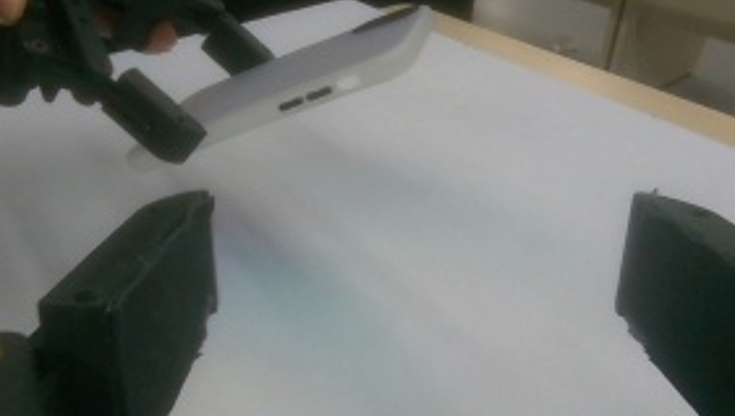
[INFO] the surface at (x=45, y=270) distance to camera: 30.0 cm
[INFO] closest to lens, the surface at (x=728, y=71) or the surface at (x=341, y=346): the surface at (x=341, y=346)
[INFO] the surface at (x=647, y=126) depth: 42.5 cm
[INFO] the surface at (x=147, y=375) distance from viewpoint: 7.2 cm
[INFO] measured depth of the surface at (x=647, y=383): 24.3 cm
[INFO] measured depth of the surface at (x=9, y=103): 30.0 cm
